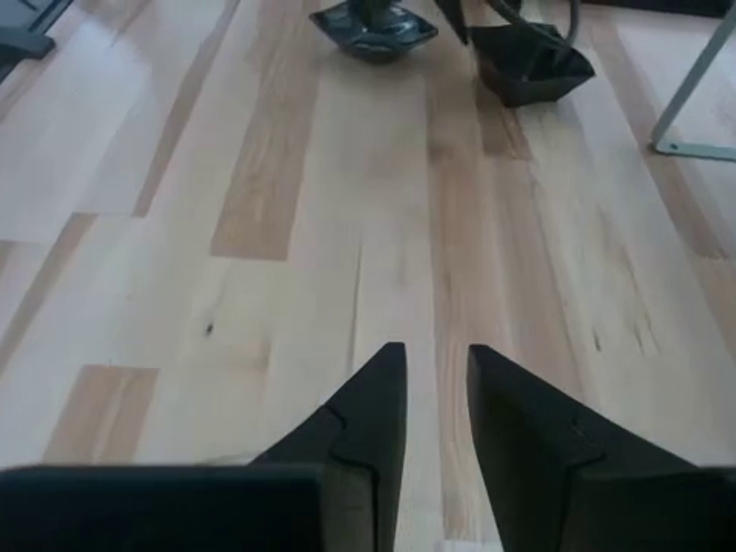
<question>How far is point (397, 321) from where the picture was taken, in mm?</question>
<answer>I'd say 278mm.</answer>
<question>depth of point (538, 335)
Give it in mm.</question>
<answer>Roughly 279mm from the viewpoint.</answer>
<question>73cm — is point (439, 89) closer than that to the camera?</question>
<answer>yes</answer>
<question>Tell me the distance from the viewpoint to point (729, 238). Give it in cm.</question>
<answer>Looks like 33.7cm.</answer>
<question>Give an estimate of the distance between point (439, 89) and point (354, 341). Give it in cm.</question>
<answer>Best guess: 25.7cm.</answer>
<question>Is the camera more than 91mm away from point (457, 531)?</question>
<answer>yes</answer>
